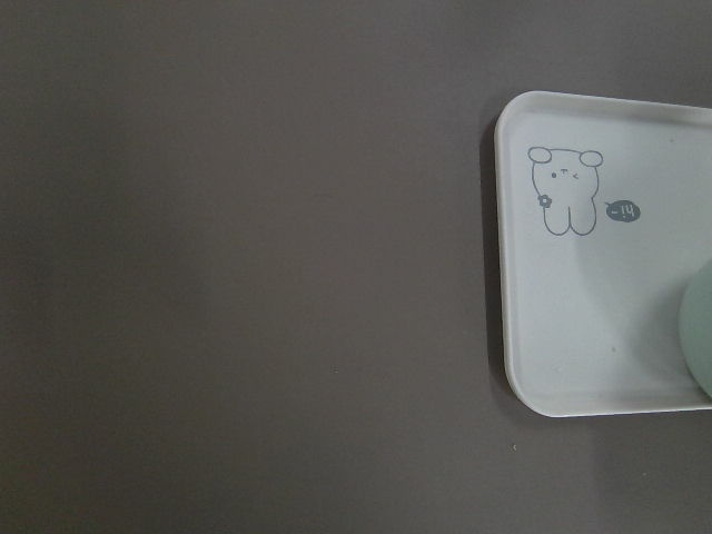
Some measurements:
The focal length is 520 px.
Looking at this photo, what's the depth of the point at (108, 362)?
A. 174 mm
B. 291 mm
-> B
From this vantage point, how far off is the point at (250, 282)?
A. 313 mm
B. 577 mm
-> A
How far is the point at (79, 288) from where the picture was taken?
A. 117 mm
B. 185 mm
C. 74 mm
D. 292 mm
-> D
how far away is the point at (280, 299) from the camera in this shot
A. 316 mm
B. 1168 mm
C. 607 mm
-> A
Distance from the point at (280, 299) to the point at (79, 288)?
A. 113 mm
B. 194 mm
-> A
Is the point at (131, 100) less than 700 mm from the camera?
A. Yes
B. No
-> A
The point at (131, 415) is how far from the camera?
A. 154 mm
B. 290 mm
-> B
